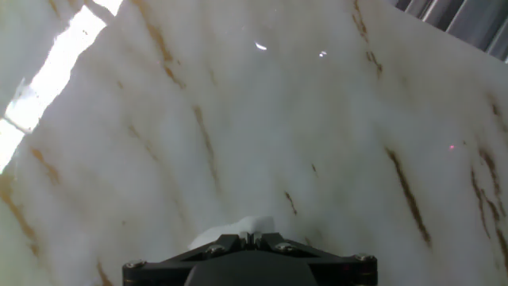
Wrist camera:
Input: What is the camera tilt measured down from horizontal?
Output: ~84 deg
